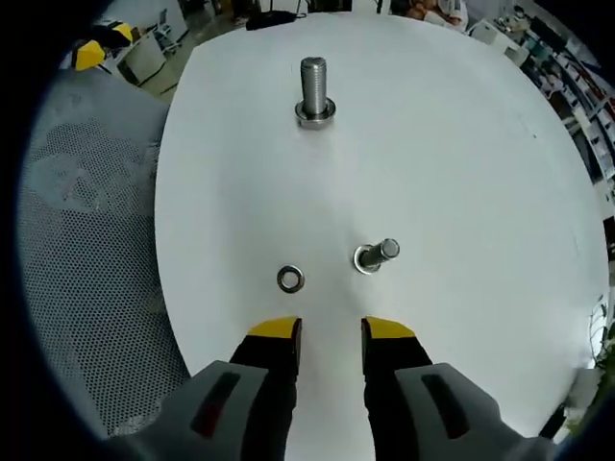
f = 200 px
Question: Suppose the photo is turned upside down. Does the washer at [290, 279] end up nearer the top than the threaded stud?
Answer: Yes.

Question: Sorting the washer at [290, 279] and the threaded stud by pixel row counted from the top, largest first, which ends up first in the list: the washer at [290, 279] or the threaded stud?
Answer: The washer.

